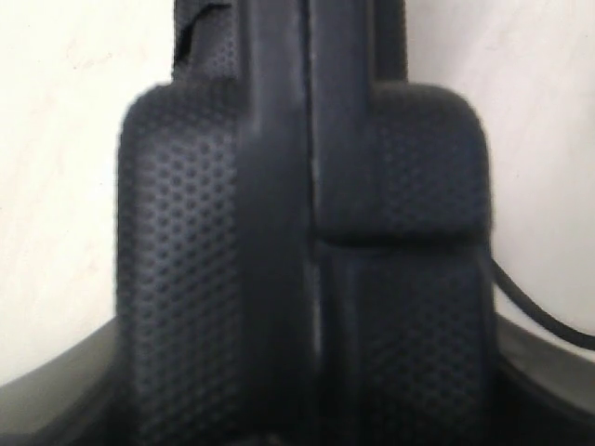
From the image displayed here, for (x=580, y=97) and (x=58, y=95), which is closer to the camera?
(x=580, y=97)

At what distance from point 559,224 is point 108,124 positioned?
0.306 metres

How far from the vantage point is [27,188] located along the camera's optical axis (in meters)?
0.375

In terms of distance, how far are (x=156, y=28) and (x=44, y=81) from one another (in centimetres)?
11.4

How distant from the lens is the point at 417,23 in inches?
10.36

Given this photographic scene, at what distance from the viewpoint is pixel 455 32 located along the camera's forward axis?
255mm

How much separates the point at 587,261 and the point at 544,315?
0.108ft

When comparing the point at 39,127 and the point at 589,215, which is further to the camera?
the point at 39,127

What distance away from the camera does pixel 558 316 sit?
0.226m

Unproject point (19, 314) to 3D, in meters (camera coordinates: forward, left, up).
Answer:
(0.366, 0.218, -0.089)

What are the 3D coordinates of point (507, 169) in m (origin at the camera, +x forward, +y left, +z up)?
(0.240, -0.110, 0.017)

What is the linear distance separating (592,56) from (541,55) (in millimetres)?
23

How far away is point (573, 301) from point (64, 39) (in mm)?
397

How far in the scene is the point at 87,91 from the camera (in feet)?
1.179

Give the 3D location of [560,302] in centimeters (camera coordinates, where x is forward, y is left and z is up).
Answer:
(22.6, -12.9, -4.9)

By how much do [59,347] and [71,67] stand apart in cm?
21.7

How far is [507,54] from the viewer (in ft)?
0.800

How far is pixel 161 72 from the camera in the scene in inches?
13.13

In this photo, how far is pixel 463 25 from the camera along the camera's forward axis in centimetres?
25.4

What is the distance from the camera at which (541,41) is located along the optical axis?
0.781 feet
